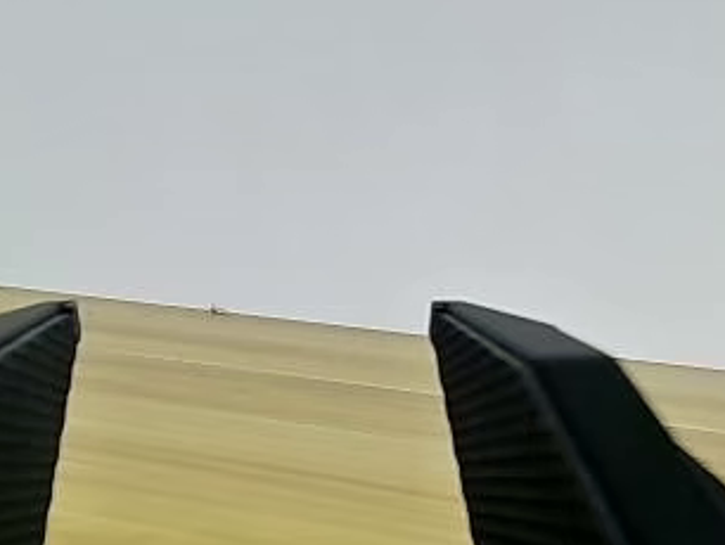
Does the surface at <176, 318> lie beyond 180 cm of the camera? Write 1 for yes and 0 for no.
0
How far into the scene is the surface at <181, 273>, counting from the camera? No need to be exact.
80 cm
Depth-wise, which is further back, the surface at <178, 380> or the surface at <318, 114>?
The surface at <318, 114>
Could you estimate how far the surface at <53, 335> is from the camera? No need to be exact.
9 cm
